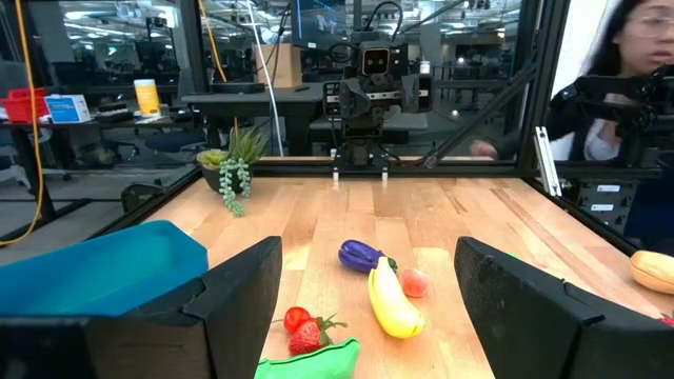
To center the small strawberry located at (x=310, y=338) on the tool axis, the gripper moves 36 millimetres left and 156 millimetres down.
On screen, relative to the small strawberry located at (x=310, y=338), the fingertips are higher.
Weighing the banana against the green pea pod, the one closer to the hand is the green pea pod.
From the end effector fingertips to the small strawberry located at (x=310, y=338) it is 205 millimetres.
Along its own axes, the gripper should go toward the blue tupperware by 271 millimetres left and 158 millimetres down.
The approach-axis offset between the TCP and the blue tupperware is 226 millimetres.
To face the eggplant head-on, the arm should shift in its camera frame down.
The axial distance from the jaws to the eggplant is 257 millimetres.
